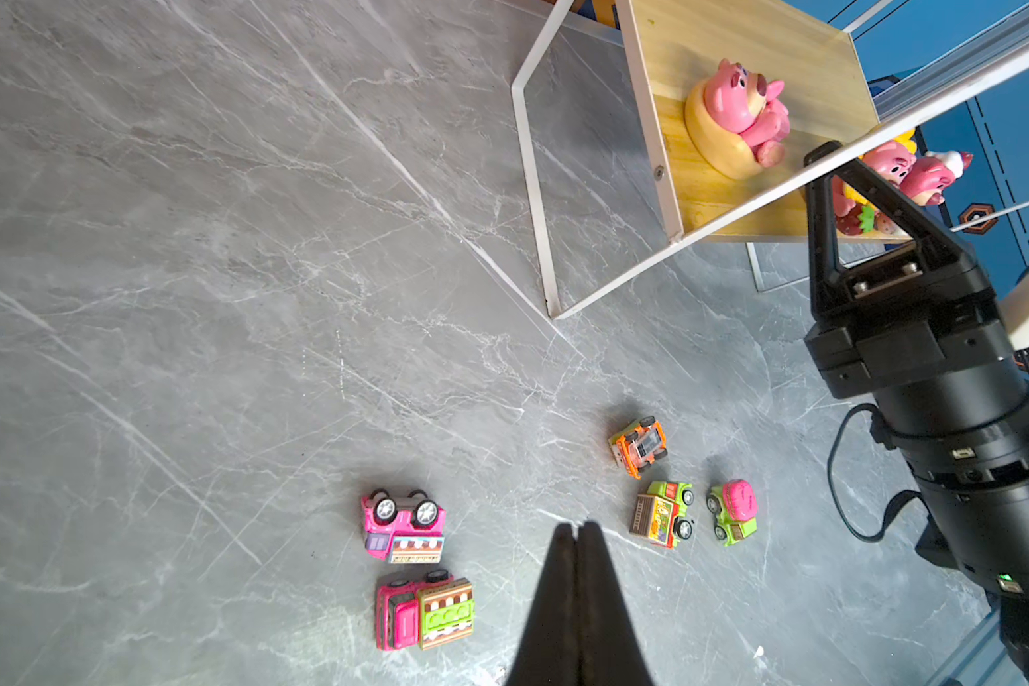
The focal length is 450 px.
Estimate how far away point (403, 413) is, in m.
0.29
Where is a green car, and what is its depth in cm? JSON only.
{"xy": [729, 501], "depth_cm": 38.6}
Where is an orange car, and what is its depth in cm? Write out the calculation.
Pixel: (636, 445)
Endpoints: (618, 462), (662, 431)
Apparent size = sqrt((662 - 618)**2 + (462 - 431)**2) = 54 px
Actual size ~ 4.5 cm
Depth = focal length * actual size / apparent size = 450 * 4.5 / 54 = 37.5 cm
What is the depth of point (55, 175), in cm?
23.5
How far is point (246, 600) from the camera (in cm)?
23.2
